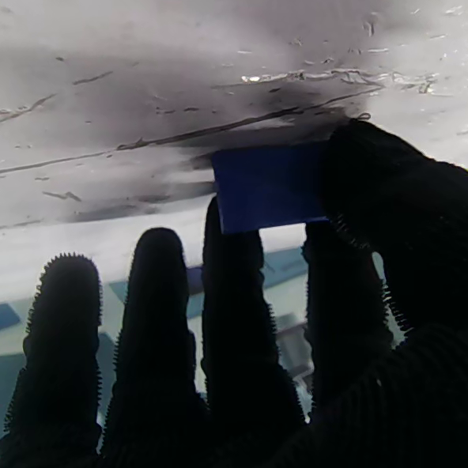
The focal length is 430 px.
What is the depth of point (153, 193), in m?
0.12
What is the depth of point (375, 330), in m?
0.11
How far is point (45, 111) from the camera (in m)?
0.07
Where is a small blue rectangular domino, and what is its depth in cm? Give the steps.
Position in the image: (267, 185)
Endpoints: (267, 146), (277, 227)
Span in pixels = √((277 - 267)² + (227 - 146)²) = 82 px
True span ≈ 2.0 cm
Distance from the camera = focal length × true span / span in pixels = 430 × 2.0 / 82 = 10.5 cm
